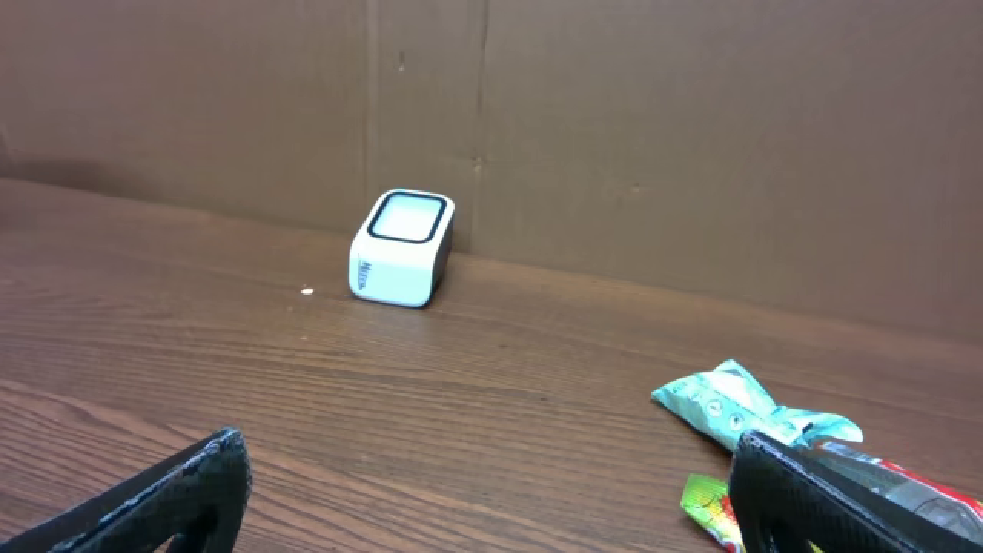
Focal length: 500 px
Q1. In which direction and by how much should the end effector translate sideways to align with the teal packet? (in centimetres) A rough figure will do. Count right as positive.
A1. 17

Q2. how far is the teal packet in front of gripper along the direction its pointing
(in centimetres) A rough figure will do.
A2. 22

